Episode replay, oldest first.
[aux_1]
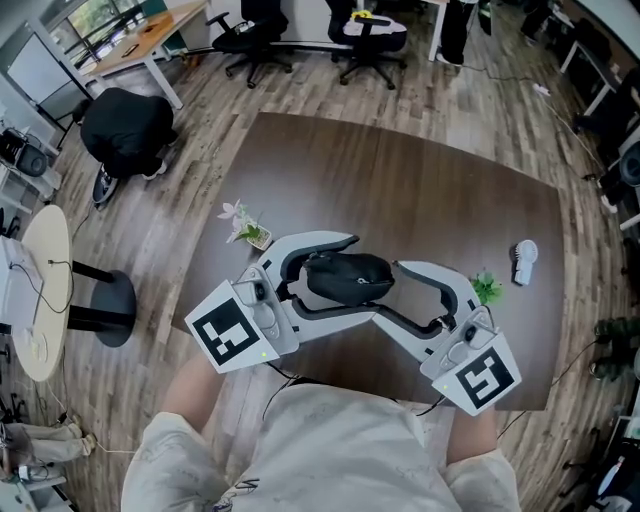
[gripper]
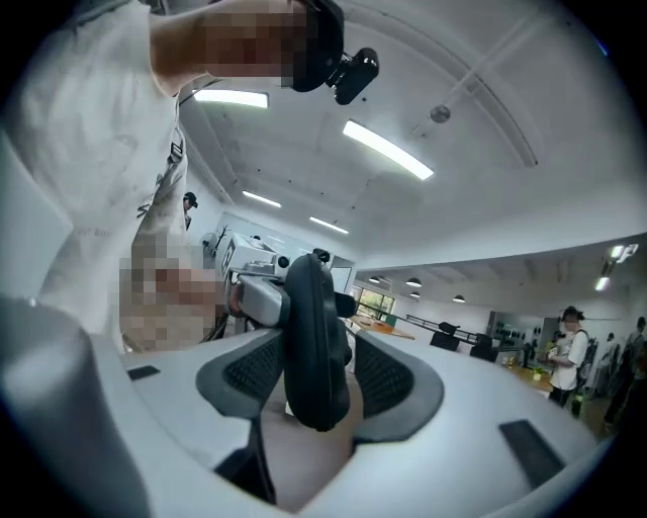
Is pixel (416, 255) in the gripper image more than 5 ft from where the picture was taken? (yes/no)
Yes.
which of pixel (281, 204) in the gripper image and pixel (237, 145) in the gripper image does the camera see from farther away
Pixel (281, 204) in the gripper image.
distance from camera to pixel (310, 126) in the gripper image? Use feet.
7.4 ft.
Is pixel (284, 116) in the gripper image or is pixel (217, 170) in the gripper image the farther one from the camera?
Pixel (217, 170) in the gripper image.
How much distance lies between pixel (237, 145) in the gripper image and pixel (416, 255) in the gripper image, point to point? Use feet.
15.6 ft.
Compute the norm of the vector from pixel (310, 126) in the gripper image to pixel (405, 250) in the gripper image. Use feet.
10.3 ft.
